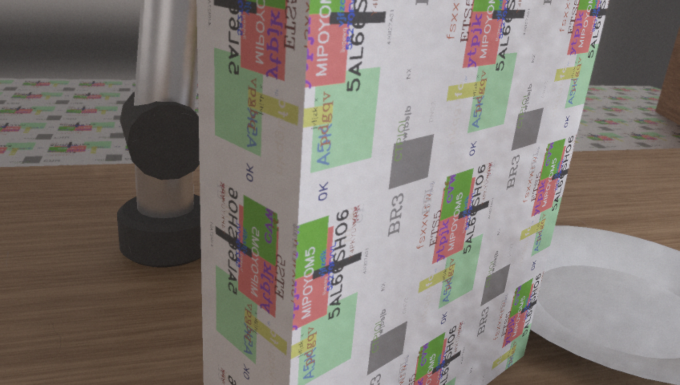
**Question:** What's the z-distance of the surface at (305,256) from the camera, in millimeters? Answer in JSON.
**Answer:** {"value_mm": 190}

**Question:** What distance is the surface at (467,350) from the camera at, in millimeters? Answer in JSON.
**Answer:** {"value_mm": 302}

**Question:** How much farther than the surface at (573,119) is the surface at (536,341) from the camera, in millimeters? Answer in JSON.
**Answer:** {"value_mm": 80}

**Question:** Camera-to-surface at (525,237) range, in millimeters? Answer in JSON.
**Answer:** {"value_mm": 306}

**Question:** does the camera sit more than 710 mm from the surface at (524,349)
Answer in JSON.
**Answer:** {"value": false}

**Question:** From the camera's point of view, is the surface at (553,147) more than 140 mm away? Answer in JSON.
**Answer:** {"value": true}

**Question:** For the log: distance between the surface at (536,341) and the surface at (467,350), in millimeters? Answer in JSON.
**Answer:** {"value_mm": 101}

